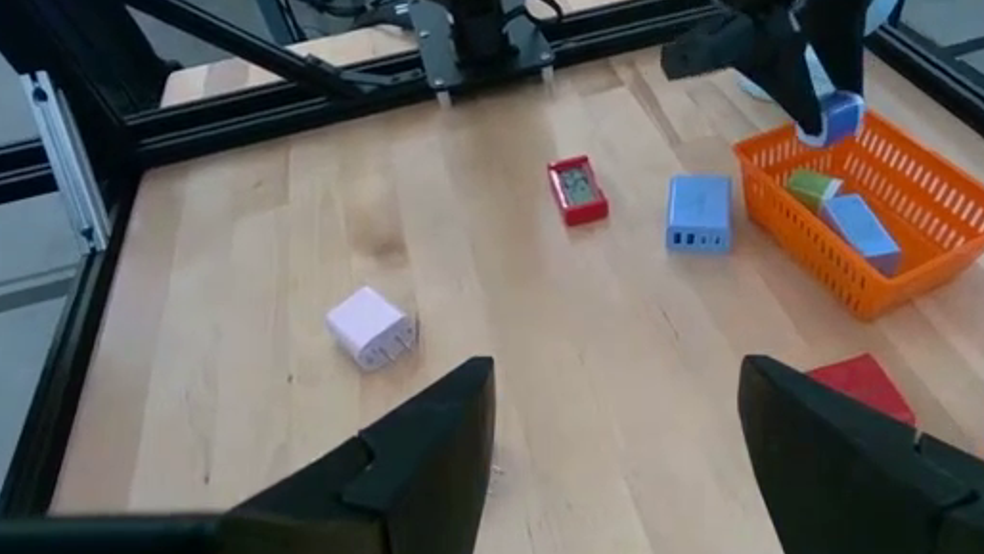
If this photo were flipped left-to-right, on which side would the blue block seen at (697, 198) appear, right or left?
left
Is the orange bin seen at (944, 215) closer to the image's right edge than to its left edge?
yes
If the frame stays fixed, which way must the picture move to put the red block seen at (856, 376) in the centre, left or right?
left
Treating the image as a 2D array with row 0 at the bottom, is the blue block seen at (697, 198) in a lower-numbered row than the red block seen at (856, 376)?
no
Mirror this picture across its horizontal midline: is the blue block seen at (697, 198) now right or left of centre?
right
